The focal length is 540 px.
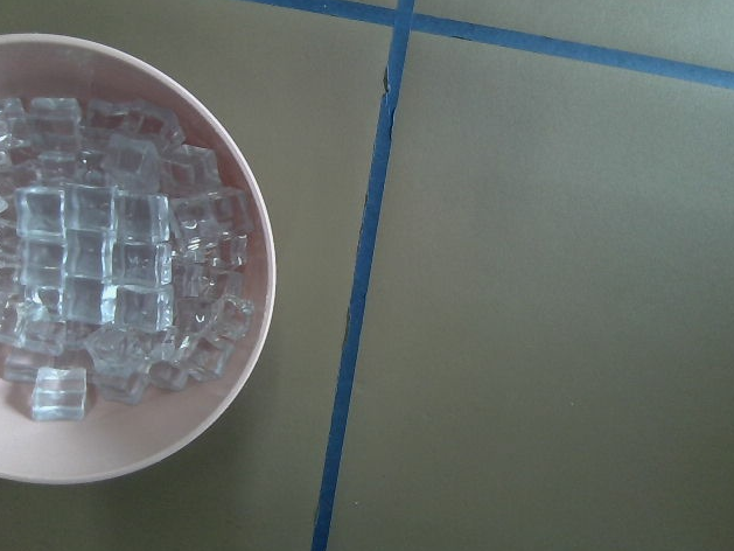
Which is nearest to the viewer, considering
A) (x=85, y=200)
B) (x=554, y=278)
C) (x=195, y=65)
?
(x=85, y=200)

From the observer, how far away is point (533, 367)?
0.354 metres

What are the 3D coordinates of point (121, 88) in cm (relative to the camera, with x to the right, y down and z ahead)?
(-12.0, -9.2, 26.5)

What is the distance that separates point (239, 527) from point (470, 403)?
17.3cm

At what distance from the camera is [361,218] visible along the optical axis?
337 mm

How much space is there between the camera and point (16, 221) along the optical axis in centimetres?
28.3

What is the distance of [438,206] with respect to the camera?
33.9 cm

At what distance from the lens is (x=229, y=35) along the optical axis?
12.64 inches

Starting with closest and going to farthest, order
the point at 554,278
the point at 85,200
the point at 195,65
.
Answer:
the point at 85,200
the point at 195,65
the point at 554,278

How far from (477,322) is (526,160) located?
4.22 inches

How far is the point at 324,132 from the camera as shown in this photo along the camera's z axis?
1.082ft

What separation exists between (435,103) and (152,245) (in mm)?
185

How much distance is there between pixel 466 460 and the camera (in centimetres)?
35.9

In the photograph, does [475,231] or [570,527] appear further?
[570,527]

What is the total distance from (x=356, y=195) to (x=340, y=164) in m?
0.022

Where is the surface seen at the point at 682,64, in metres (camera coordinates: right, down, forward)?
(0.197, -0.132, 0.335)

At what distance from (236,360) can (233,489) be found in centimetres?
12.5

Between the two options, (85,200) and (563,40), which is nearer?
(85,200)

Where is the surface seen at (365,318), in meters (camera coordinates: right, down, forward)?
(-0.001, 0.027, 0.345)

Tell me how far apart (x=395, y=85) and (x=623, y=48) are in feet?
0.472

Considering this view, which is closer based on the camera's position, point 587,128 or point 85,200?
point 85,200

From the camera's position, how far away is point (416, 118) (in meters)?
0.332

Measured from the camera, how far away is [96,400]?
296 millimetres
